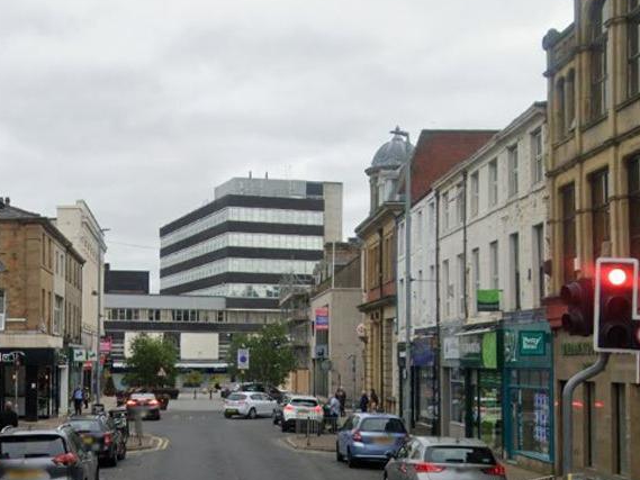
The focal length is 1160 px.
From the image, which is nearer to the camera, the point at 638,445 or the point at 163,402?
the point at 638,445

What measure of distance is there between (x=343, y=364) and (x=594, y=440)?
51.0 m

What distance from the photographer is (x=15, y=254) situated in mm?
53309

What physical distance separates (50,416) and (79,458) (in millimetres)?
39589

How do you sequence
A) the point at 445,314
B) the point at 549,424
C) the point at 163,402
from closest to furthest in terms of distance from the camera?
the point at 549,424, the point at 445,314, the point at 163,402

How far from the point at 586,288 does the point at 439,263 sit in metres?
29.7

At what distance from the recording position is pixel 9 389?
176 ft

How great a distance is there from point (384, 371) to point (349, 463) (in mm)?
25238

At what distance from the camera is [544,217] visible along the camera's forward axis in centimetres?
2877

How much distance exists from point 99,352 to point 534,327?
51112 millimetres

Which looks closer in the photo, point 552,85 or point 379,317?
point 552,85

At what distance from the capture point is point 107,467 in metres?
30.3

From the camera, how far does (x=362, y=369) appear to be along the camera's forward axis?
233ft

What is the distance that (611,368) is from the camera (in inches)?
930

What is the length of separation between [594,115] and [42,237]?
112 ft

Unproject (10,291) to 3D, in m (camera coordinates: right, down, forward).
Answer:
(-14.26, 2.39, 53.01)

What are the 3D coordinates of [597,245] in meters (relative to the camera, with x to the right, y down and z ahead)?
(5.97, 0.12, 25.23)

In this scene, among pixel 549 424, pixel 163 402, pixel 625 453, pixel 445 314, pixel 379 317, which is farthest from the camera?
pixel 163 402

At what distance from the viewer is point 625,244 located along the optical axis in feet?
76.3

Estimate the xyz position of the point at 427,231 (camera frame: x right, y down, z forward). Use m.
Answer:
(3.98, -0.33, 43.08)

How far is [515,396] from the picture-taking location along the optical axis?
102 ft

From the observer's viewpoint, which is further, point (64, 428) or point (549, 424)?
point (549, 424)

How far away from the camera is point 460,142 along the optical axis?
53521 mm
